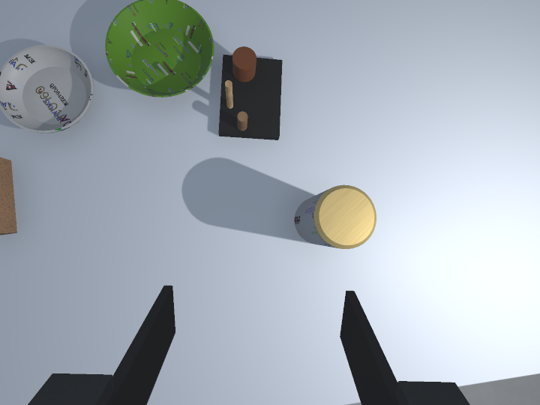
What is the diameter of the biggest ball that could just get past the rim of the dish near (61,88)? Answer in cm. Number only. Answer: 11.0
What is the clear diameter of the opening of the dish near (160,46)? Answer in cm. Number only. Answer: 13.1
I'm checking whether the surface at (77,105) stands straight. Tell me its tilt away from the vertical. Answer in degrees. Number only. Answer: 90
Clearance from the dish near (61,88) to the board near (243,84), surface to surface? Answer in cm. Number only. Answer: 16.1
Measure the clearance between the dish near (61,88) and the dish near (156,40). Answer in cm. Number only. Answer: 3.1
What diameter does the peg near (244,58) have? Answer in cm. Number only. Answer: 3.1
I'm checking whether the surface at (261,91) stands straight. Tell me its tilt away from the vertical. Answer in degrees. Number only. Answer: 90
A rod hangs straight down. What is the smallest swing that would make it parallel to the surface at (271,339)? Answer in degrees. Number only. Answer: 90
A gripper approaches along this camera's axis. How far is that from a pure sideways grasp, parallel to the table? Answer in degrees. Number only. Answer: 82
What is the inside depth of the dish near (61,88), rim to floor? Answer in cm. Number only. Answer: 2.0
